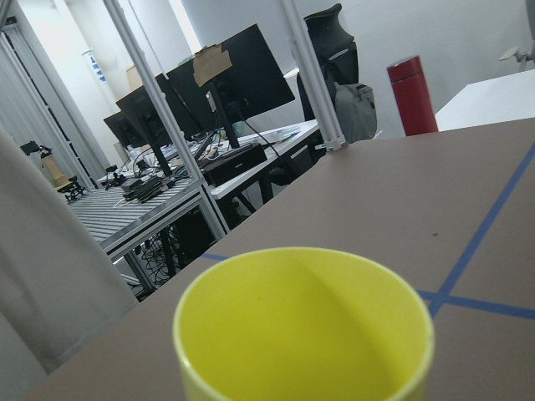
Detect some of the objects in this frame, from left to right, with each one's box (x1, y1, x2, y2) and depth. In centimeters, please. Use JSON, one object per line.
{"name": "yellow cup", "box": [173, 248, 434, 401], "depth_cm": 15.4}
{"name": "brown cardboard piece", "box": [193, 43, 232, 87], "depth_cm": 137.0}

